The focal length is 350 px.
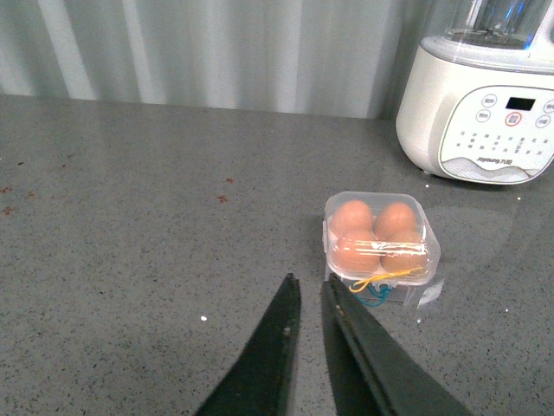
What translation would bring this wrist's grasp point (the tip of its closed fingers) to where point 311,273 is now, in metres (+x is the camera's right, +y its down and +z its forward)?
(0.027, 0.040, 0.252)

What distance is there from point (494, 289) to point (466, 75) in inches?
10.31

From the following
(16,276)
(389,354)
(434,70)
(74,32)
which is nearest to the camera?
(389,354)

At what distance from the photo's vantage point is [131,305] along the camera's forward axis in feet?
1.013

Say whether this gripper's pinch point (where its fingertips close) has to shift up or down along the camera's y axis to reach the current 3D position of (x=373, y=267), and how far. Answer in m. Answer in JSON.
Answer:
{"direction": "down", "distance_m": 0.026}

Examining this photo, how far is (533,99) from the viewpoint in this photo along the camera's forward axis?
0.419 m

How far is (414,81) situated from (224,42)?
363 mm

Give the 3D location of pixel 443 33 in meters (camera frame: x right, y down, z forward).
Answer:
(0.240, -0.257, 0.490)

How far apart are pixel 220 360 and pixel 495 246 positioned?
0.341 meters

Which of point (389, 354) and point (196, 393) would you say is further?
point (196, 393)

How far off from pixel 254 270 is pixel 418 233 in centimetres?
16.2

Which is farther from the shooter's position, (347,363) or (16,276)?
(16,276)

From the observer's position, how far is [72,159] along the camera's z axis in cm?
52.0

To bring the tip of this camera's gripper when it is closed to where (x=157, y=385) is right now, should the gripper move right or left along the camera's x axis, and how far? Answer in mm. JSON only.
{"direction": "left", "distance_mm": 97}

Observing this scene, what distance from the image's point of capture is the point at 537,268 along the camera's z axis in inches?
14.90

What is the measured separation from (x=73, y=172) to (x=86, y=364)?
32.3 cm

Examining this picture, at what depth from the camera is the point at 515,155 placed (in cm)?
46.0

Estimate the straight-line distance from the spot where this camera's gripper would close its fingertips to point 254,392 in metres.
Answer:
0.046

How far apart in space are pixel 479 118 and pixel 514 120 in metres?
0.042

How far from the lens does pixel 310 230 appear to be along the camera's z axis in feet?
1.349

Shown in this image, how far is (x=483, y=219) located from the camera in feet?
1.475

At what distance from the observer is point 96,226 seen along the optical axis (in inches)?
15.57

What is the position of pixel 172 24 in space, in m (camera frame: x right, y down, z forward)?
(-0.195, -0.355, 0.646)

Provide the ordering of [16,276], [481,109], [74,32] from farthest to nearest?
[74,32], [481,109], [16,276]

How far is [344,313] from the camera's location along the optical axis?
80 mm

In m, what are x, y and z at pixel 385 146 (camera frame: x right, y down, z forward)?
(0.198, -0.122, 0.623)
